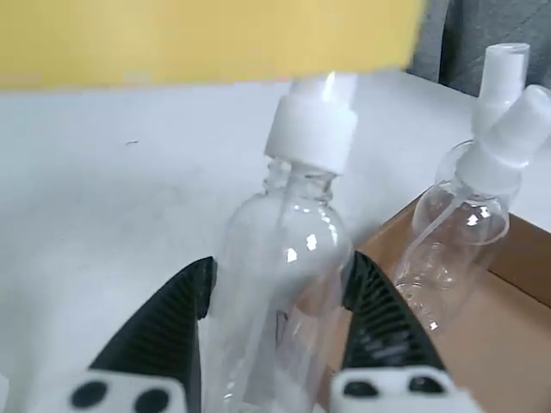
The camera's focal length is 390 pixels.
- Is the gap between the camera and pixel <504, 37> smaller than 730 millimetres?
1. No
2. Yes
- 2
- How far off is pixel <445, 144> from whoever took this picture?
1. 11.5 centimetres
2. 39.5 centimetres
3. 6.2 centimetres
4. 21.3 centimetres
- 2
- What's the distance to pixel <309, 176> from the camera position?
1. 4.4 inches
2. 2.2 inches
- 1
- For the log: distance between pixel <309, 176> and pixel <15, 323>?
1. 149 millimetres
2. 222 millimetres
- 2
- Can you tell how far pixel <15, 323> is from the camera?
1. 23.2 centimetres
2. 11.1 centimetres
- 1
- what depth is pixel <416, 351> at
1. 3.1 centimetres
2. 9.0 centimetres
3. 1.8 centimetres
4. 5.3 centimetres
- 2
